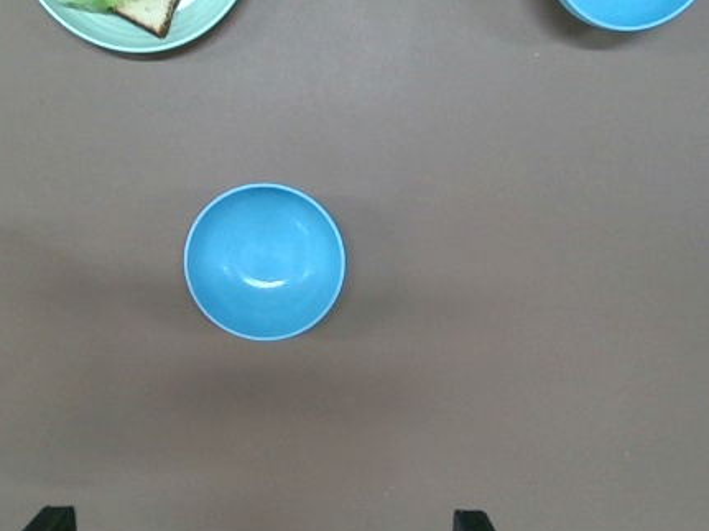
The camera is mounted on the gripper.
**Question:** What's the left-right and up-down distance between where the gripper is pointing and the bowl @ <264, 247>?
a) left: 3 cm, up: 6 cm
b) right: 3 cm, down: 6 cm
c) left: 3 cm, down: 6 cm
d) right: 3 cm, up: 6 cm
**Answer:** a

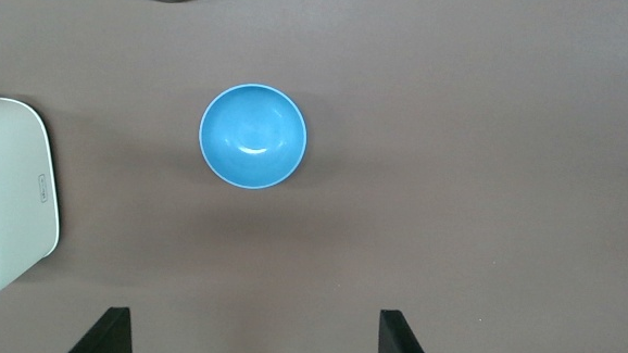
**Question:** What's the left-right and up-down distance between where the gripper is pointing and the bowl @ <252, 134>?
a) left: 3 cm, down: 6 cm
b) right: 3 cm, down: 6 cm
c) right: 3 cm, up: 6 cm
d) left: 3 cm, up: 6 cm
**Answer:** d

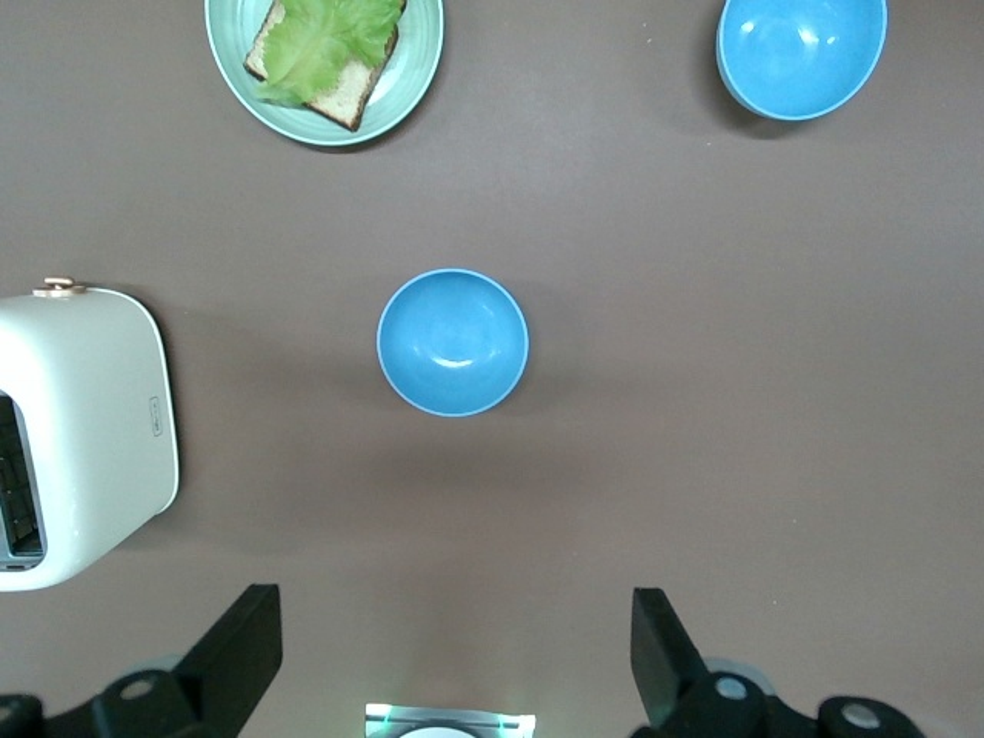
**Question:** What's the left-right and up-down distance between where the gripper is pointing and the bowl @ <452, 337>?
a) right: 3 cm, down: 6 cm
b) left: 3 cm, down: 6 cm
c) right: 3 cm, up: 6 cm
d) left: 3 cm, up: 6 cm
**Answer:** d

